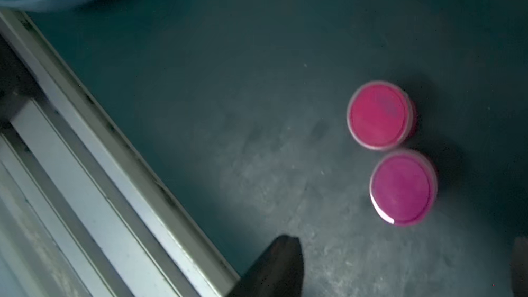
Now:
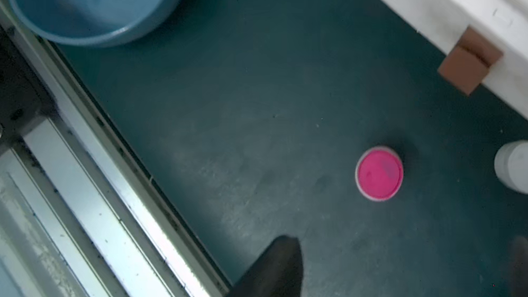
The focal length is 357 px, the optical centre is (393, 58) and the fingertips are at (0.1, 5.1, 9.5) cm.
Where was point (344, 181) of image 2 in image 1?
[342, 128]
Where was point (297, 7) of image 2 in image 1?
out of view
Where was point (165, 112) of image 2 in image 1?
[142, 78]
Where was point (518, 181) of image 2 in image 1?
out of view
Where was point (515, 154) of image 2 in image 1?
out of view
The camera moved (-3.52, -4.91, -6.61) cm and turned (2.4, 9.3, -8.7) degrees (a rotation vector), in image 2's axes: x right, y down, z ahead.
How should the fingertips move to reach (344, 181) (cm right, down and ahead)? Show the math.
Match in image 1: (342, 128)
Lens distortion: small
Corrected for the turn = (342, 128) rotated by (-2.4, -9.3, 8.7) degrees = (269, 133)
Shift in x = 269 - 344 = -75 px
Pixels from centre = 269 - 393 = -124 px
Depth = (focal length * move right - pixels from centre * move ahead) / shift = (357 * (-3.52) - (-124) * (-6.61)) / (-75) = (-1256.64 - 819.64) / (-75) = -2076.28 / (-75) = 27.7 cm
Right of the camera: about -3.8 cm
Down from the camera: about 9.0 cm
From the fingertips = (right, down, depth) - fingertips = (-3.8, 9.0, 27.7) - (0.1, 5.1, 9.5) = (-3.9, 3.9, 18.2) cm
Between the fingers? no
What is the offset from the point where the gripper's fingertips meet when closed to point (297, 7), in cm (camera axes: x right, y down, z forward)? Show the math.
Match in image 1: out of view, so can't triangulate
Depth: about 31.6 cm
Right of the camera: about -8.6 cm
Down from the camera: about -4.2 cm
From the fingertips = (right, down, depth) - fingertips = (-8.6, -4.2, 31.6) - (0.1, 5.1, 9.5) = (-8.7, -9.3, 22.1) cm
Between the fingers? no
